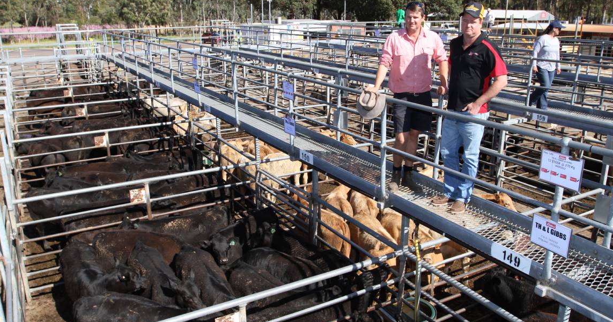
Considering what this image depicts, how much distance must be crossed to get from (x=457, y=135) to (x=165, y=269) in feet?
13.6

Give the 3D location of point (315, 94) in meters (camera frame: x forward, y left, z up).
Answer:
(18.50, -0.34, 2.52)

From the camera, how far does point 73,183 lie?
9133 millimetres

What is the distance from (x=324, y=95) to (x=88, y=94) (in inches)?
317

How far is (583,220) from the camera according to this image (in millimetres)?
3258

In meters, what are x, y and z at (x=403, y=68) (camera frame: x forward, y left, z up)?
(5.33, -1.05, 1.00)

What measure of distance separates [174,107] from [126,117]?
1.38 metres

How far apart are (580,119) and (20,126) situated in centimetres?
1662

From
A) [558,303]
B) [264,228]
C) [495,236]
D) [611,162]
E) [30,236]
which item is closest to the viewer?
[495,236]

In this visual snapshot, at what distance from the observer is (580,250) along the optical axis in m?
4.05

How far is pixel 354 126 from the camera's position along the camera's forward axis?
625 inches

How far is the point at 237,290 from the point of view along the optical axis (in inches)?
242

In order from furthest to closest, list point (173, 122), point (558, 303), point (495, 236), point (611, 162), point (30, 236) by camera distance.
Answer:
point (173, 122), point (30, 236), point (558, 303), point (611, 162), point (495, 236)

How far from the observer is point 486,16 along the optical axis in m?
25.4

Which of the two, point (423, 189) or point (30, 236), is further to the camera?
point (30, 236)

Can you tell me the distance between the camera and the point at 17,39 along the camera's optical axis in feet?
172

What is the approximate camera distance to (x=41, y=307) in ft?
21.7

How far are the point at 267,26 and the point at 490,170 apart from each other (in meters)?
17.2

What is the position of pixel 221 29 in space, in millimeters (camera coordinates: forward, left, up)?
(26049, 4530, 6964)

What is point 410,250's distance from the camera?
530 centimetres

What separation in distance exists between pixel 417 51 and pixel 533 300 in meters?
3.31

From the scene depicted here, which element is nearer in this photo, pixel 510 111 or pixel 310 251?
pixel 510 111

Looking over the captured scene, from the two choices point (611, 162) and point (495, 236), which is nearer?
point (495, 236)
